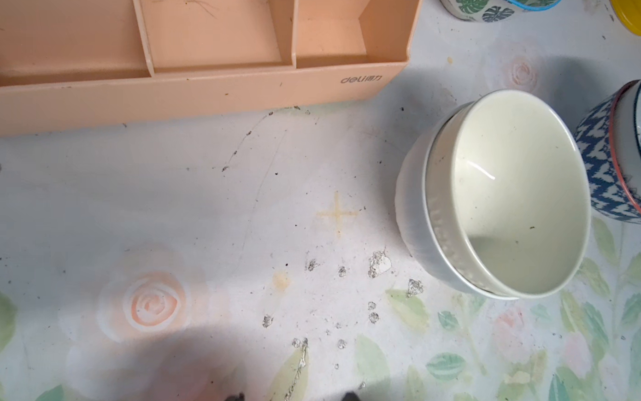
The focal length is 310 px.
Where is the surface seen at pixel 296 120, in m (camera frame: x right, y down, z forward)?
(-0.019, -0.054, 0.230)

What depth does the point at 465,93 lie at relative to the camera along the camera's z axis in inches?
11.66

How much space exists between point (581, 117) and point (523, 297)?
26.9cm

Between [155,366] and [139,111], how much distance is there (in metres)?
0.141

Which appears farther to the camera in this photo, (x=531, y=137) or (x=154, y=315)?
(x=531, y=137)

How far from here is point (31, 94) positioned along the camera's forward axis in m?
0.136

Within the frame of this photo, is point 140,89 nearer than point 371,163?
Yes

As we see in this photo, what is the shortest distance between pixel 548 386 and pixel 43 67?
0.428m

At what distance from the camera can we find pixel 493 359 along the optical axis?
262mm

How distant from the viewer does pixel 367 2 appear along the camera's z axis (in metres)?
0.244

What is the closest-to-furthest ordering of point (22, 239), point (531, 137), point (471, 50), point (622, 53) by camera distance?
point (22, 239) → point (531, 137) → point (471, 50) → point (622, 53)

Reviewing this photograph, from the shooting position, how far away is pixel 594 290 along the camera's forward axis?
1.046ft

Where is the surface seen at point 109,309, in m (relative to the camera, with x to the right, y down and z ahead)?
(-0.123, 0.059, 0.168)

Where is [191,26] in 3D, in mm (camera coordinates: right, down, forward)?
(-77, -95, 181)

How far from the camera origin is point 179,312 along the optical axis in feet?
0.593

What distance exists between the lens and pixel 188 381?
176 mm

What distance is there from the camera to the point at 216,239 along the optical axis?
0.643ft

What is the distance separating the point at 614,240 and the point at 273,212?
356mm

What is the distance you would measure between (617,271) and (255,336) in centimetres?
36.8

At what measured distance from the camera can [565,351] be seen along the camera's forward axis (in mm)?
292

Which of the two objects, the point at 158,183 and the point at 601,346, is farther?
the point at 601,346

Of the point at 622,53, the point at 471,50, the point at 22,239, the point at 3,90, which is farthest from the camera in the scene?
the point at 622,53

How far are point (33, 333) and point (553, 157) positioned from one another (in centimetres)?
32.7
